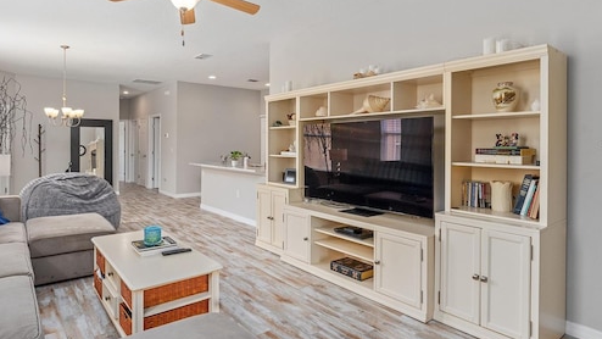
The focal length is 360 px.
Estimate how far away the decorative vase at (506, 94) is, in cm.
252.9
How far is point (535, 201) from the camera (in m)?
2.359
